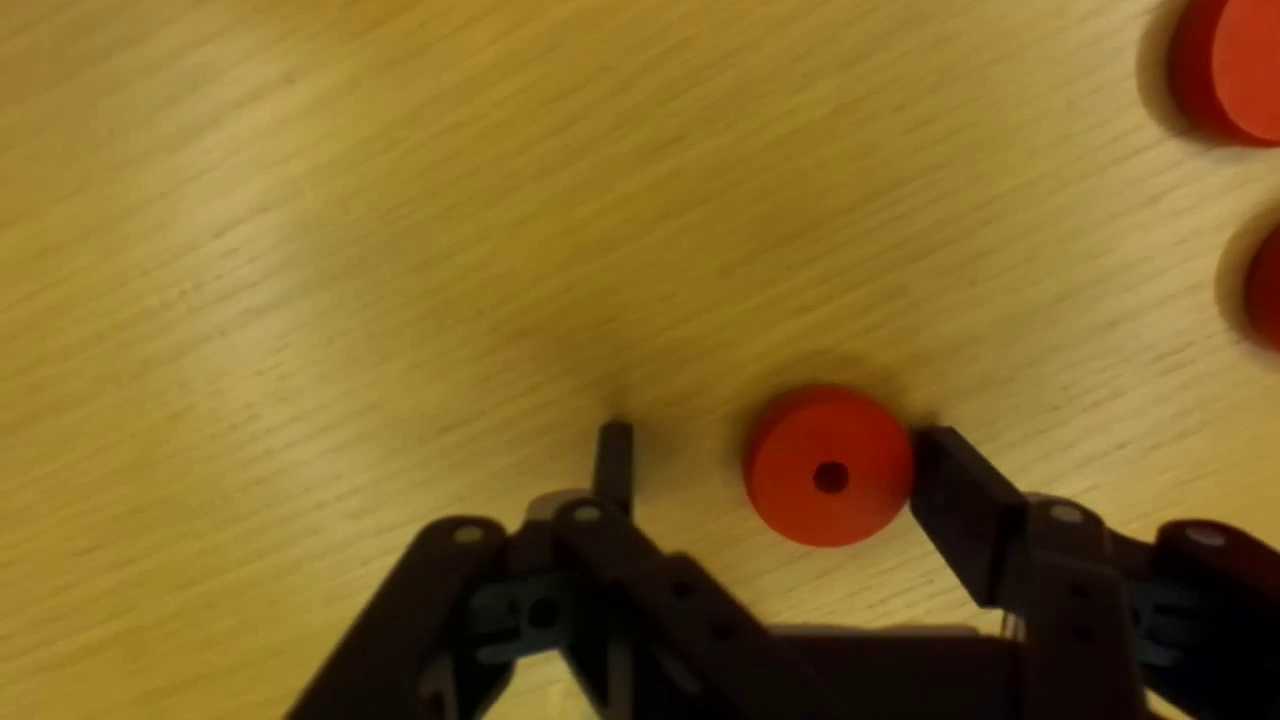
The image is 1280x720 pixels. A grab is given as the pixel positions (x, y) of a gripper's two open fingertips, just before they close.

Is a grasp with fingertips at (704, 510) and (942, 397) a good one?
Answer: Yes

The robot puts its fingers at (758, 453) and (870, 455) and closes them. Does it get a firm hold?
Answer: No

